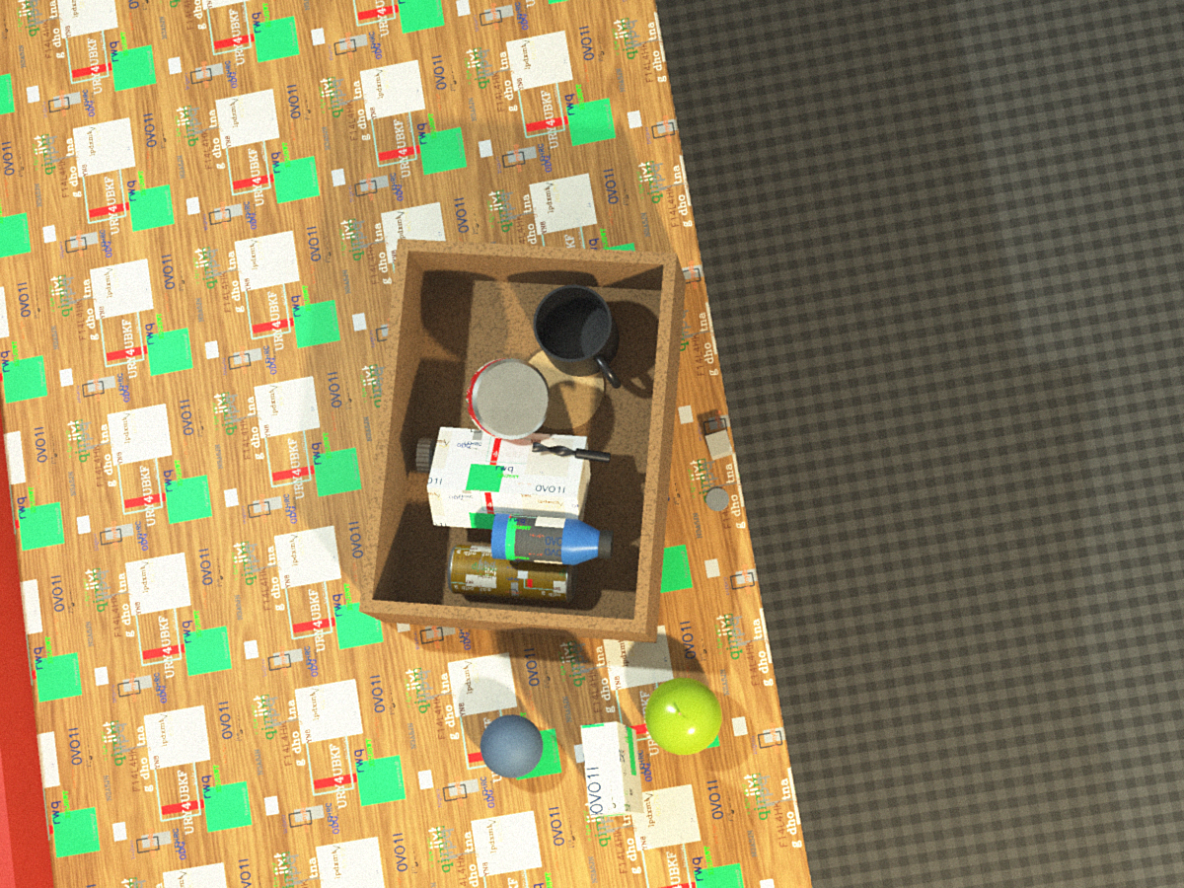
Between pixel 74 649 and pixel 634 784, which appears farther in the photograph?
pixel 74 649

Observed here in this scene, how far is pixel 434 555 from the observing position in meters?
2.403

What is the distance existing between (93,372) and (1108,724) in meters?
1.382

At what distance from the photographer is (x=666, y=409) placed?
2.307 m

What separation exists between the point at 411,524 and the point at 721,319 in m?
0.786

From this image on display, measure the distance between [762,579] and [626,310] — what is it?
2.214 ft

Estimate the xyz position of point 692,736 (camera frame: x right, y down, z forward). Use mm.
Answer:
(103, 302, 2271)

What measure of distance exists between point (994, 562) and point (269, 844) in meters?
1.090

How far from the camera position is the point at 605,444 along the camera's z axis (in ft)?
7.880

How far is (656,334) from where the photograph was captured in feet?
7.927

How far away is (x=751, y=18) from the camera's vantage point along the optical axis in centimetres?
312.1

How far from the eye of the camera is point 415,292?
239.6 cm

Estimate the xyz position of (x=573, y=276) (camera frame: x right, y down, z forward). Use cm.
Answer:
(-2.0, -18.2, 239.6)

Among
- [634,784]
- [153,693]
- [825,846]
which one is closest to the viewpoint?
[634,784]

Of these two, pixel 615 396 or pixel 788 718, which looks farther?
pixel 788 718

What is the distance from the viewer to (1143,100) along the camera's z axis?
3.032m

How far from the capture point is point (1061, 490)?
116.23 inches
